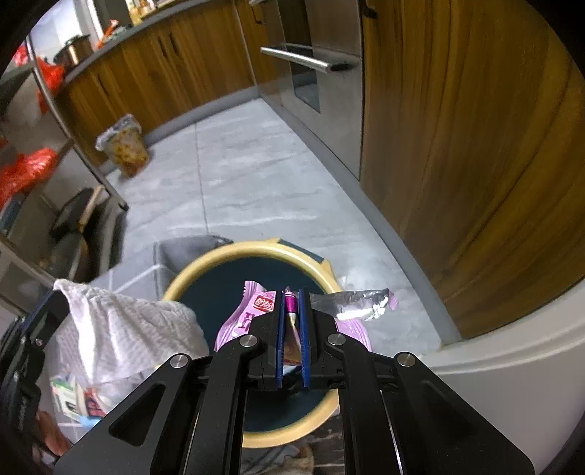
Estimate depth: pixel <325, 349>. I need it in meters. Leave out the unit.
0.076
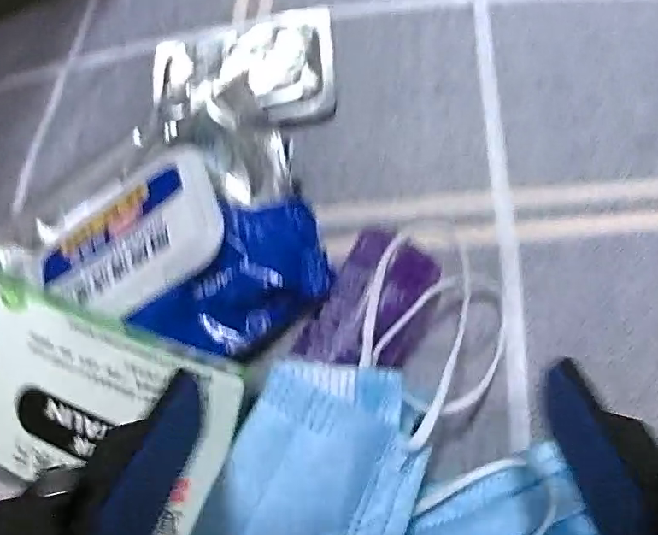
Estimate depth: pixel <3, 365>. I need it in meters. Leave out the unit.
0.170
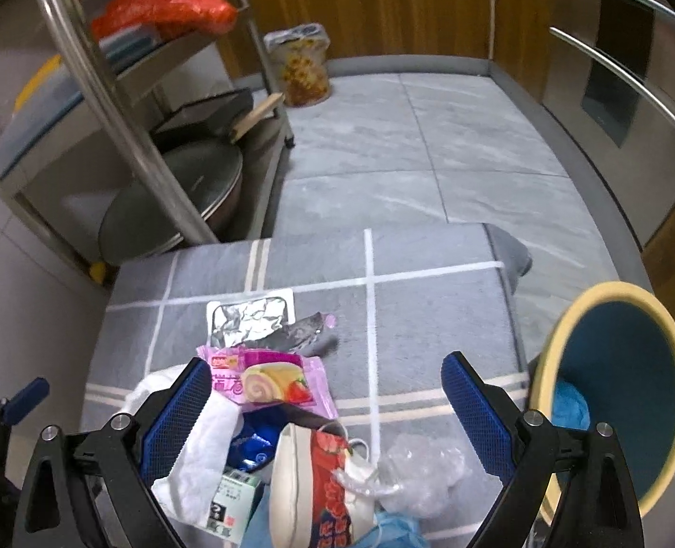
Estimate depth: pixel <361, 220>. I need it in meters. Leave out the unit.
0.641
